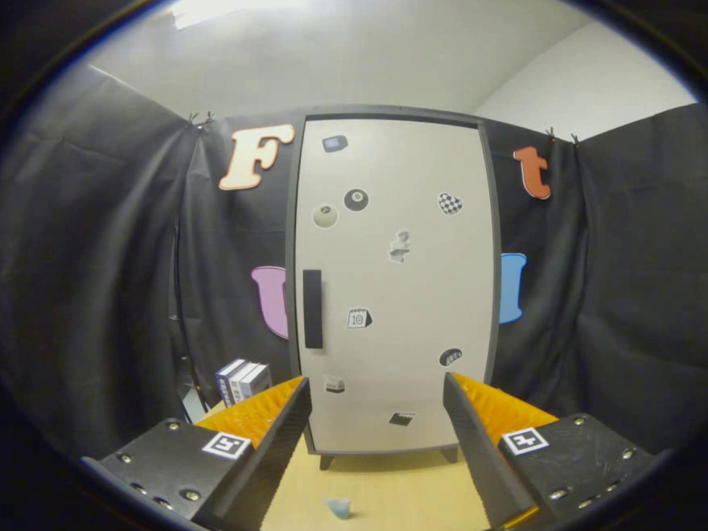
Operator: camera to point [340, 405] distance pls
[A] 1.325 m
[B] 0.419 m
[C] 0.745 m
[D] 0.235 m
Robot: B
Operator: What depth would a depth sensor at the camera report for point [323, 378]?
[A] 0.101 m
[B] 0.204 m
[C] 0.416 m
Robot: C
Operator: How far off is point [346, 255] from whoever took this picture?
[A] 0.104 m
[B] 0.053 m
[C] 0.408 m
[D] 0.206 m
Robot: C
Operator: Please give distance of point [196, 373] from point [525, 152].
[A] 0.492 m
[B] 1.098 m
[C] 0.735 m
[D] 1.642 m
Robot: D
